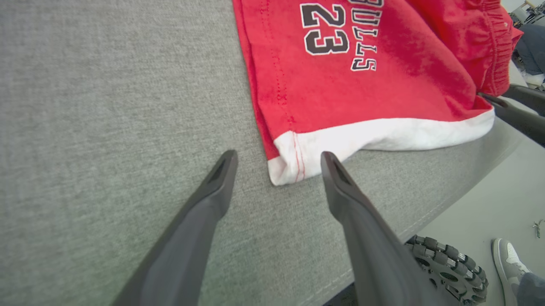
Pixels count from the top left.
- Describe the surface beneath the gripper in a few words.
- A flat, grey, fabric-like surface.
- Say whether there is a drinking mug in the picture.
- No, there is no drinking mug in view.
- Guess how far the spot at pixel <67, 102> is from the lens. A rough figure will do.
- 8 cm.
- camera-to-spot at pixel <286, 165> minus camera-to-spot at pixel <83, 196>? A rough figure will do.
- 3 cm.
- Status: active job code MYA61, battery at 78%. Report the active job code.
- The active job code is MYA61.
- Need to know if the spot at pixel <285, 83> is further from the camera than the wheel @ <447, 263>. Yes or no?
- No.
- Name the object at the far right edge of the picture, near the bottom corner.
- It is a light-coloured shoe on someone's foot.
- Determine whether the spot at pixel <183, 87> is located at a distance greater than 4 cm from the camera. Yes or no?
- Yes.
